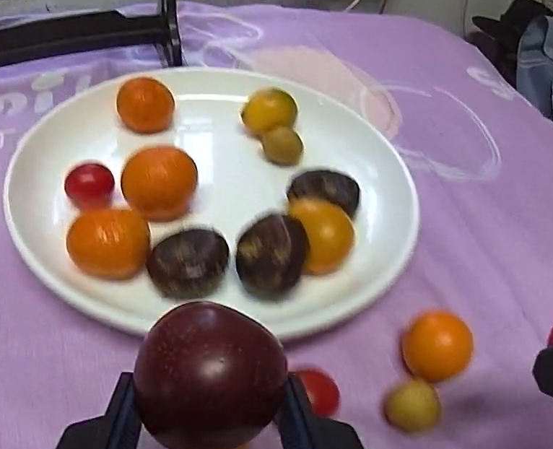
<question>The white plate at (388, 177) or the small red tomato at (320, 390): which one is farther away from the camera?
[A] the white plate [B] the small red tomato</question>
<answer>[A] the white plate</answer>
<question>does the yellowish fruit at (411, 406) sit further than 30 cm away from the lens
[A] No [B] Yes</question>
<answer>[A] No</answer>
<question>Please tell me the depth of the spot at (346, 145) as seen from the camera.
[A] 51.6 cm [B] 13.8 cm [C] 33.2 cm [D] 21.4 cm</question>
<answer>[C] 33.2 cm</answer>
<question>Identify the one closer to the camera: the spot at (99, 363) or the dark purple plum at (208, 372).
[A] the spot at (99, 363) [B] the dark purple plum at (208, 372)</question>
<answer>[B] the dark purple plum at (208, 372)</answer>
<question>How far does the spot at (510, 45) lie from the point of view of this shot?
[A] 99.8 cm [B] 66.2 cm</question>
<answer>[A] 99.8 cm</answer>
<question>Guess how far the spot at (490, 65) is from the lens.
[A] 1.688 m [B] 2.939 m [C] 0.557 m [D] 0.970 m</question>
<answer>[C] 0.557 m</answer>
